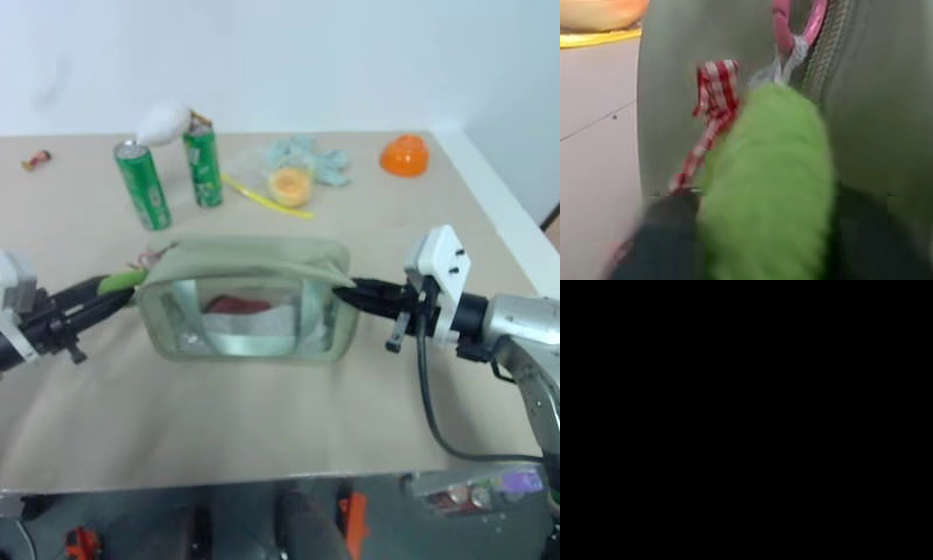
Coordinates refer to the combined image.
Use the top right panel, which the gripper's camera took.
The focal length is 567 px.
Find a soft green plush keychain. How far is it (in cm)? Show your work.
Position in the image: (765, 236)
Edge pixels: (700, 232), (827, 243)
Size in pixels = √((827 - 700)² + (243 - 232)²) = 127 px
Real size ≈ 1.7 cm
Depth = focal length × real size / size in pixels = 567 × 1.7 / 127 = 7.6 cm
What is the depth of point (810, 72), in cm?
10.7
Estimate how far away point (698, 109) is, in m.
0.12
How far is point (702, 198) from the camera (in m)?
0.09
